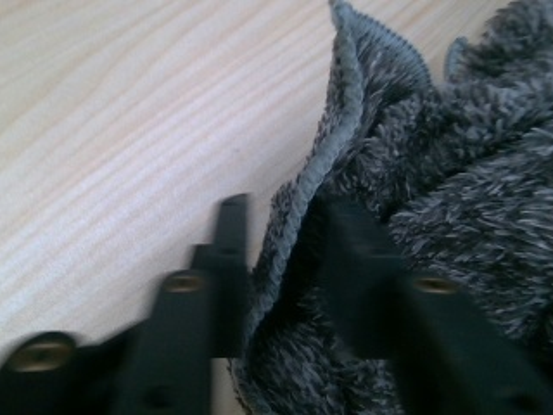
How far does point 548,99 lie from the point of view of this shot? (Unit: mm) Leave out the unit. -> 117
How far into the scene is point 185,242, counting from the camera? (Unit: mm) Leave out the unit. -> 134
As seen in the photo, which lies farther from the camera: point 420,33 or point 505,168? -> point 420,33
is point 208,322 nearer to camera compared to point 481,239
True or false? -> true
